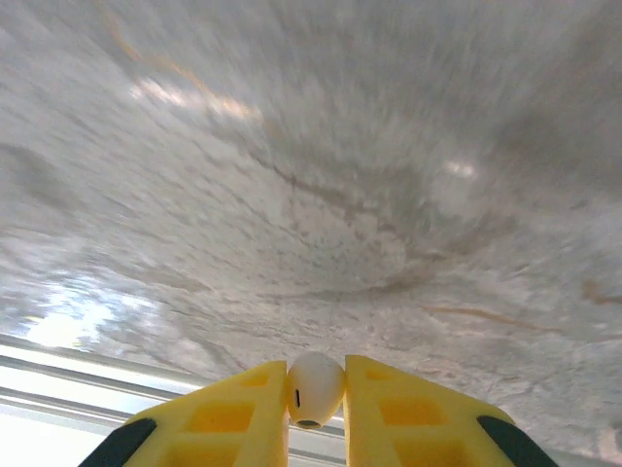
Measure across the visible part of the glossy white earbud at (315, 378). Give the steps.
Physical span ≈ 1.6 cm
Edges: (315, 351), (315, 427)
Span in the image = 427 − 351 = 76 px
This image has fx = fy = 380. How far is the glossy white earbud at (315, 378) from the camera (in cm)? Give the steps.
Depth = focal length × physical span ÷ span in the image = 380 × 1.6 ÷ 76 = 8.0 cm
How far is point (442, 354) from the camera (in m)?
0.119
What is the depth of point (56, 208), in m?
0.100
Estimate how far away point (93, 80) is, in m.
0.077
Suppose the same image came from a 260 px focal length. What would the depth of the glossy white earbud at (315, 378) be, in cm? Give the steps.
Depth = focal length × physical span ÷ span in the image = 260 × 1.6 ÷ 76 = 5.5 cm
